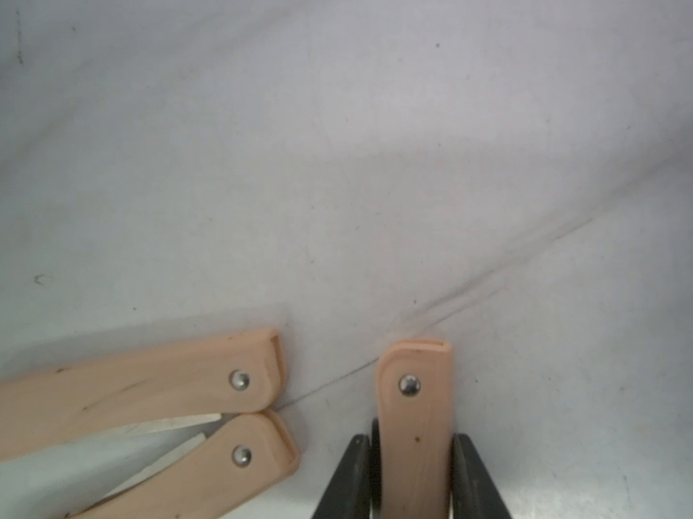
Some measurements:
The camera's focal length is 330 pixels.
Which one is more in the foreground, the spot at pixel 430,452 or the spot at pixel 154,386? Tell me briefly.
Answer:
The spot at pixel 430,452, it seems.
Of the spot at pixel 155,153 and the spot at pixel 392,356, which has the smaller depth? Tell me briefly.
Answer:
The spot at pixel 392,356 is the nearer one.
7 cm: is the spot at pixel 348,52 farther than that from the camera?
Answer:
yes
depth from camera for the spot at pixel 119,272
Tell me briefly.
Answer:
Around 11.1 cm.
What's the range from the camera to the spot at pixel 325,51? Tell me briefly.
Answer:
9.6 cm from the camera.
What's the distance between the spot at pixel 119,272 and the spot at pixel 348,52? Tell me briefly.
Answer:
9.1 cm
